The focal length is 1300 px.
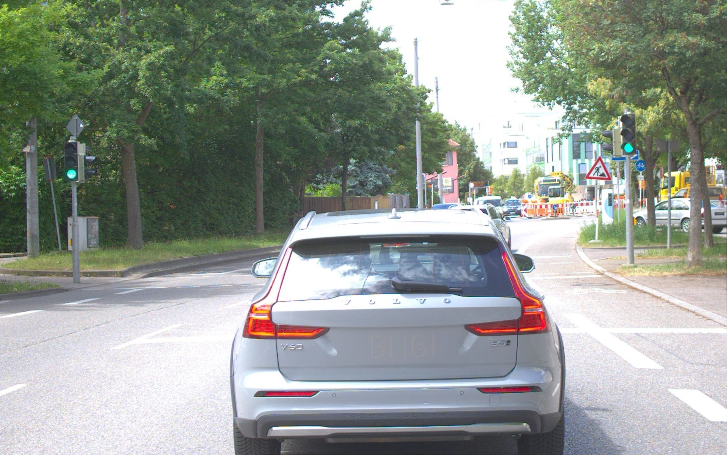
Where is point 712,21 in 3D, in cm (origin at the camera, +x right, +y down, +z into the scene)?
(595, -339, 2198)

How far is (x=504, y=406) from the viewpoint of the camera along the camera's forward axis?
636 cm

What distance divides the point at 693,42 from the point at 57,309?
11.7 m

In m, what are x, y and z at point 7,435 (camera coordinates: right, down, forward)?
(-2.48, 1.48, 9.08)

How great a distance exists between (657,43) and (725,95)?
248cm

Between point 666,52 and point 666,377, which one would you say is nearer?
point 666,377

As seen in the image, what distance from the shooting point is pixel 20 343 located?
53.3 feet

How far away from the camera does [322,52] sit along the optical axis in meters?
49.9

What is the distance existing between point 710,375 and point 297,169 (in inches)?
1996

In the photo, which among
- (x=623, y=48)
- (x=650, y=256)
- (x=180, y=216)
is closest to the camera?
(x=623, y=48)

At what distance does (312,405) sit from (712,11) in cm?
1768

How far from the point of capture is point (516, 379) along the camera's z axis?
6462 mm

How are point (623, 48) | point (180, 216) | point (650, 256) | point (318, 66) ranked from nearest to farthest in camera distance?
point (623, 48) < point (650, 256) < point (318, 66) < point (180, 216)

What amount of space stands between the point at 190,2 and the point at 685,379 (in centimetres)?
2702

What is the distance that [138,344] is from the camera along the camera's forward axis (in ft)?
51.1

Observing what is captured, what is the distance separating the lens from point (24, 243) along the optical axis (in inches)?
1717

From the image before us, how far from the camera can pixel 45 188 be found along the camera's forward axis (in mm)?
36061

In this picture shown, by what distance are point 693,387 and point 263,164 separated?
156ft

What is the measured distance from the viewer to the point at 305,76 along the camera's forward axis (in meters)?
46.5

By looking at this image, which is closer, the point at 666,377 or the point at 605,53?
the point at 666,377

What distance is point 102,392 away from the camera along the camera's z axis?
1120 centimetres

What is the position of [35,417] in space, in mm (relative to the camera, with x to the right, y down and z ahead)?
(-2521, 1497, 10052)

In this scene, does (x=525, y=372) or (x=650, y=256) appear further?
(x=650, y=256)
